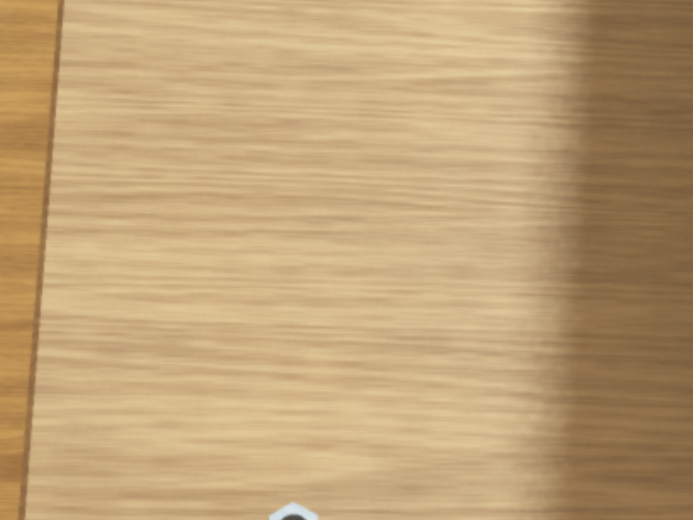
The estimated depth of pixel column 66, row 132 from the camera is 50.7 centimeters.
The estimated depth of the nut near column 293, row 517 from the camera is 45.1 centimeters.
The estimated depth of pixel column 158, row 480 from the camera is 45.7 centimeters.
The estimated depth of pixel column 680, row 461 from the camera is 47.3 centimeters.
